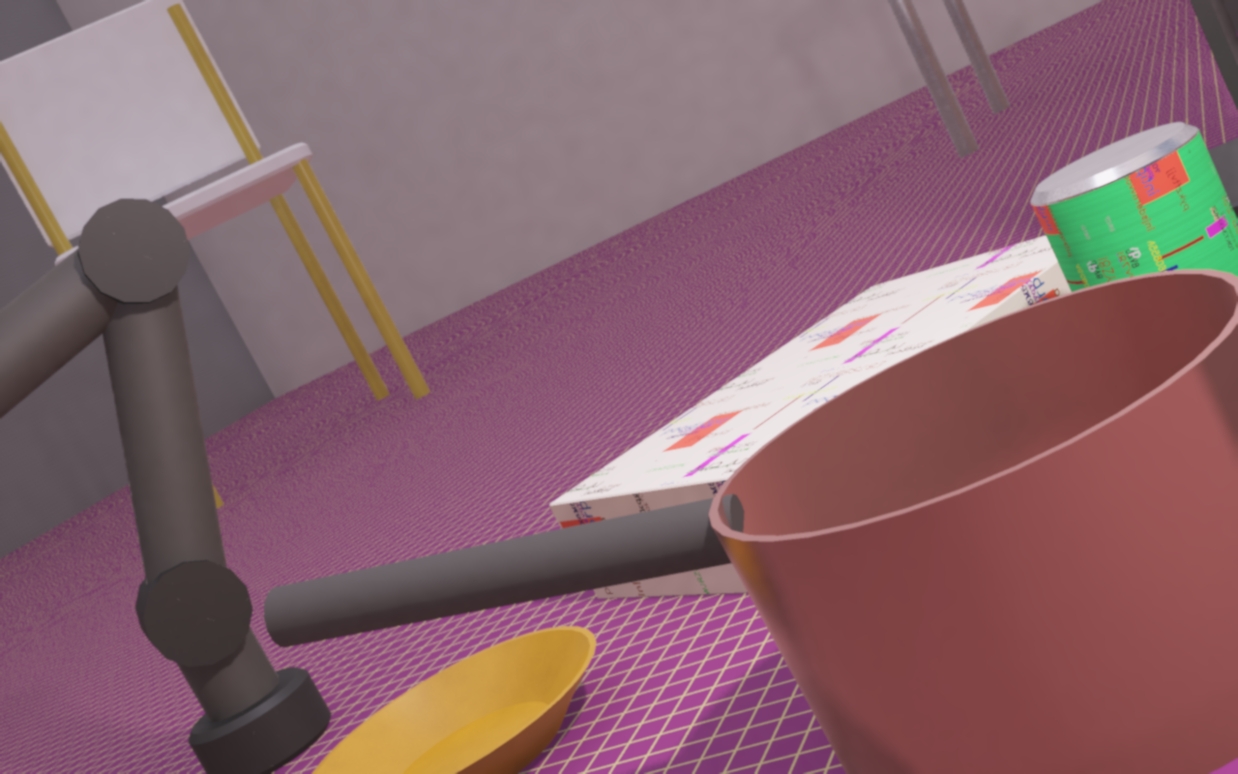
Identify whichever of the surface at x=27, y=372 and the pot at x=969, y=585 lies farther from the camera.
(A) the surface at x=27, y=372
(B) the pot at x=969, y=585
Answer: A
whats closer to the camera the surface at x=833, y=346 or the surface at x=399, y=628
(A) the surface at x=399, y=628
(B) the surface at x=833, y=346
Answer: B
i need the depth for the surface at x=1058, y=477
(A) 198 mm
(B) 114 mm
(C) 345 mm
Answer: C
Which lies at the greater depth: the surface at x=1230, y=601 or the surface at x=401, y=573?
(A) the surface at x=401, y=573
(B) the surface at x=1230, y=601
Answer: A
